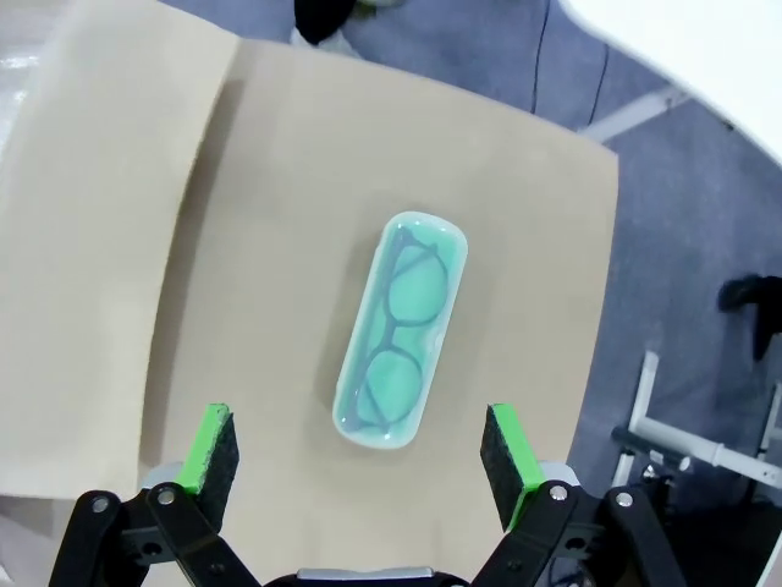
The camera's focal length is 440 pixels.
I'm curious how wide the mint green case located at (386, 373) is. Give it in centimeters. roughly 6.0 cm
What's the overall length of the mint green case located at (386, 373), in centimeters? roughly 16.3 cm
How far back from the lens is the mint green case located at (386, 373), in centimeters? roughly 29.3 cm
